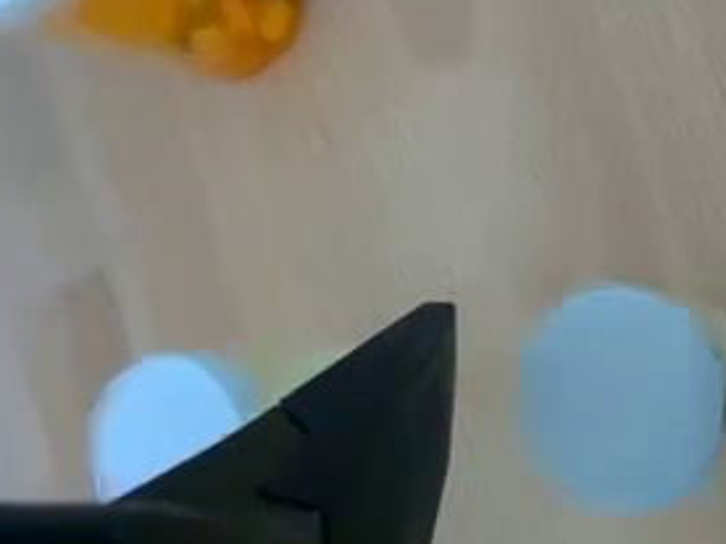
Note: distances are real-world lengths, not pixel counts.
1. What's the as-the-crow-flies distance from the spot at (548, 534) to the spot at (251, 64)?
approx. 120 mm
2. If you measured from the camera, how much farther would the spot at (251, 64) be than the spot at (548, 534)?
approx. 28 mm
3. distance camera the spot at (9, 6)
approx. 143 mm
